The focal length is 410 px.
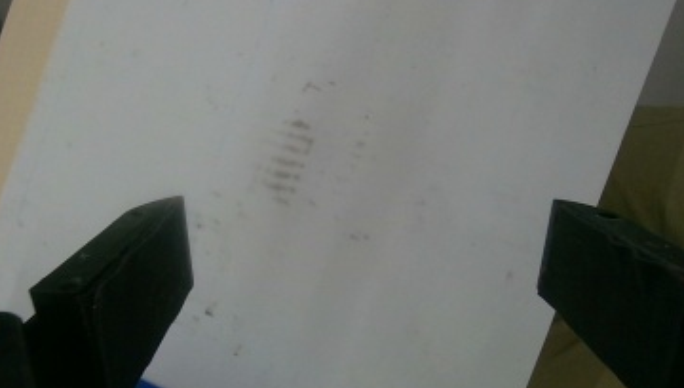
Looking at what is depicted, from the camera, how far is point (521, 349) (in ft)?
1.050

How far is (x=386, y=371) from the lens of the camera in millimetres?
332

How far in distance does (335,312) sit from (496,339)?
12.6 cm

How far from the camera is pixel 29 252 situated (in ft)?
1.258

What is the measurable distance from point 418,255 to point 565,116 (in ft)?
0.509

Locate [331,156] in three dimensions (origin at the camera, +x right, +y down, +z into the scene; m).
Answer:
(-0.009, -0.031, 0.345)

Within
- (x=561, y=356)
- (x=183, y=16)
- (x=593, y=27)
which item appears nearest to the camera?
(x=593, y=27)

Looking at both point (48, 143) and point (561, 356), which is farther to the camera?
point (561, 356)

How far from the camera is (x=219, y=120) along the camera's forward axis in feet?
1.179

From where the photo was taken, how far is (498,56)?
332 mm

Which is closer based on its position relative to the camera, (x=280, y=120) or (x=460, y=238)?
(x=460, y=238)

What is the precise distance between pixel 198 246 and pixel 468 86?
0.264 meters

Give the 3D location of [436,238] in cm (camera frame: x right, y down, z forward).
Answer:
(7.4, 3.5, 33.2)

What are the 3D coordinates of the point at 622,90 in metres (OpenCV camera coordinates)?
(0.212, -0.079, 0.319)

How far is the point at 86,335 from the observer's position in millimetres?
61

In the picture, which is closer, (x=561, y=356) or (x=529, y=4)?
(x=529, y=4)

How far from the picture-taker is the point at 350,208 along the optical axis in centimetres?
34.1

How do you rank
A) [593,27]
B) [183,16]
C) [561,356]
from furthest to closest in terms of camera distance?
[561,356]
[183,16]
[593,27]

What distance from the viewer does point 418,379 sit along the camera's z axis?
0.328 metres

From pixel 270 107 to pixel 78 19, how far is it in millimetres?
216

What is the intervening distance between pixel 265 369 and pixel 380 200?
6.79 inches

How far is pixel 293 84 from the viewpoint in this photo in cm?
35.2

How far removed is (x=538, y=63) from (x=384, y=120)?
0.417ft
